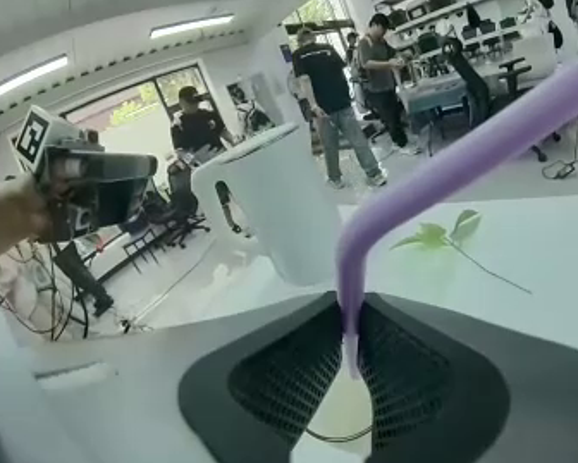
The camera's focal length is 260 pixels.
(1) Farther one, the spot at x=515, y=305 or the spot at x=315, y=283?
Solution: The spot at x=315, y=283.
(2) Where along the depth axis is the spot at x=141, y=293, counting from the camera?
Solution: 3.12m.
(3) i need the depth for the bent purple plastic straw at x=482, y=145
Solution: 0.05m.
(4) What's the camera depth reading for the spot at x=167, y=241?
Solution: 4.04m.
